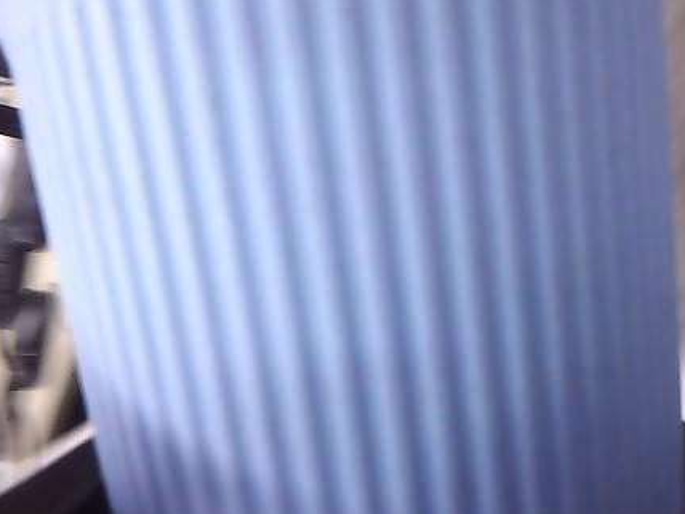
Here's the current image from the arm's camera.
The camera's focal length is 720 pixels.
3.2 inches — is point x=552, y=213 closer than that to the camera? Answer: yes
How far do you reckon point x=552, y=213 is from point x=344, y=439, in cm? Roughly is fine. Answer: 3
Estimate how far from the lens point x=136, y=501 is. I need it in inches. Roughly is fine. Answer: 3
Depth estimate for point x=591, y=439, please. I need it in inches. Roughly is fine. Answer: 3
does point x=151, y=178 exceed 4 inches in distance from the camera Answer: no
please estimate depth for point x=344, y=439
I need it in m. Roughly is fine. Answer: 0.07
